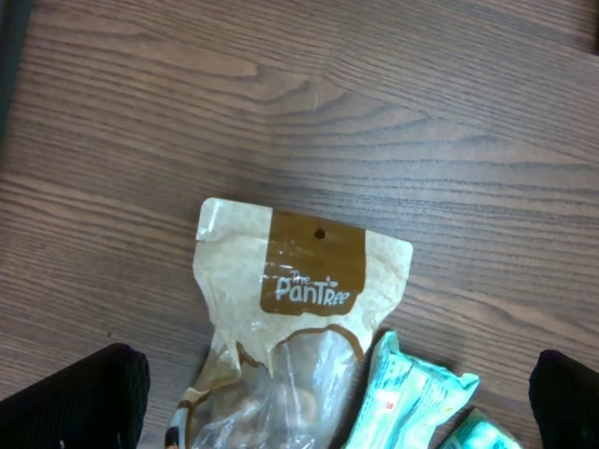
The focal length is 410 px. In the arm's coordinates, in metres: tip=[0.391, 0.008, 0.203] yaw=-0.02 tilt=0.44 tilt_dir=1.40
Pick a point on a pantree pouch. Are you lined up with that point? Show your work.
Pantree pouch: pixel (302, 275)
Going straight down, the gripper lands at: (314, 274)
Error right in the picture ≈ -0.008 m
Error up in the picture ≈ 0.000 m
Picture right, in the arm's axes = (cos(yaw), sin(yaw)) = (cos(-0.02), sin(-0.02)) = (1.000, -0.020)
Picture up, in the arm's axes = (-sin(yaw), cos(yaw)) = (0.020, 1.000)
Move = error right * picture right + error up * picture up = -0.008 * (1.000, -0.020) + 0.000 * (0.020, 1.000) = (-0.008, 0.000) m
Goal = tip + move = (0.391, 0.008) + (-0.008, 0.000) = (0.383, 0.008) m
Length of the move = sqrt((-0.008)^2 + 0.000^2) = 0.008 m
Lined up (within 0.02 m)? 0.008 < 0.02, so yes
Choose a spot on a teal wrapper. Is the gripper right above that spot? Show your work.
Teal wrapper: pixel (472, 430)
Going straight down, the gripper lands at: (314, 274)
Error right in the picture ≈ 0.116 m
Error up in the picture ≈ -0.119 m
Picture right, in the arm's axes = (cos(yaw), sin(yaw)) = (cos(-0.02), sin(-0.02)) = (1.000, -0.020)
Picture up, in the arm's axes = (-sin(yaw), cos(yaw)) = (0.020, 1.000)
Move = error right * picture right + error up * picture up = 0.116 * (1.000, -0.020) + (-0.119) * (0.020, 1.000) = (0.114, -0.121) m
Goal = tip + move = (0.391, 0.008) + (0.114, -0.121) = (0.505, -0.113) m
Length of the move = sqrt(0.114^2 + (-0.121)^2) = 0.166 m
Lined up (within 0.02 m)? 0.166 >= 0.02, so no
